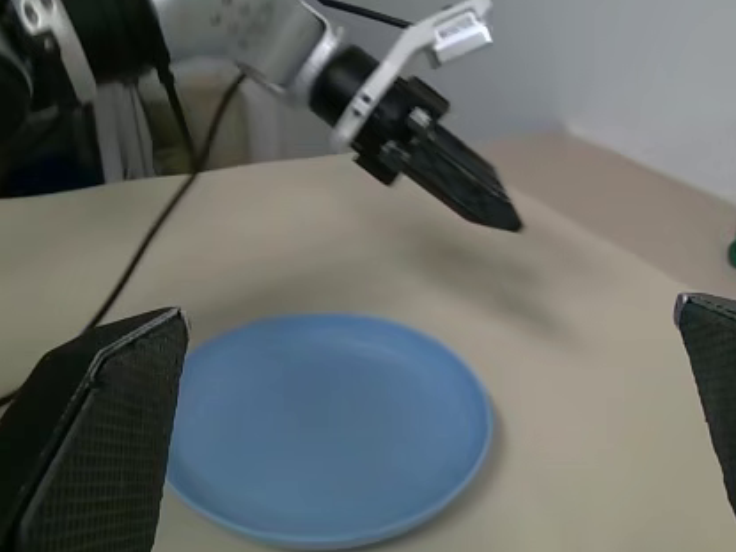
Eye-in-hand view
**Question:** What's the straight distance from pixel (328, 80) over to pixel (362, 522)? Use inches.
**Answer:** approx. 9.8 inches

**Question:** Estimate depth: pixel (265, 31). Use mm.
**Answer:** approx. 387 millimetres

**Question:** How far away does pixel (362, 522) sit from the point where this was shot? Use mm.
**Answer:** approx. 332 millimetres

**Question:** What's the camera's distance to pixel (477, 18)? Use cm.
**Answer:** approx. 40.4 centimetres

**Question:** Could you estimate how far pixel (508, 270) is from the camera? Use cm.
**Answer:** approx. 58.1 centimetres

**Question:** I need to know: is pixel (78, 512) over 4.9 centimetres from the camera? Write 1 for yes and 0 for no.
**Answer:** 1

